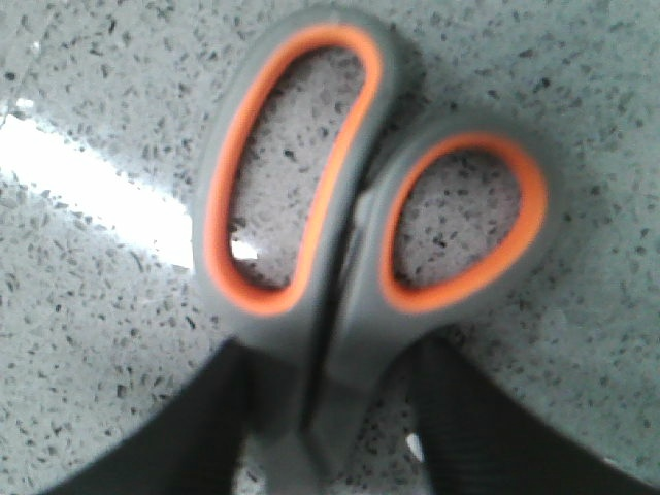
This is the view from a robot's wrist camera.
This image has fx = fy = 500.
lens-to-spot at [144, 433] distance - 8 cm
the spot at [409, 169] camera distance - 11 cm
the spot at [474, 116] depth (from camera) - 11 cm
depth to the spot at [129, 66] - 11 cm
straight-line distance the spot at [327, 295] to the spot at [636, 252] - 8 cm
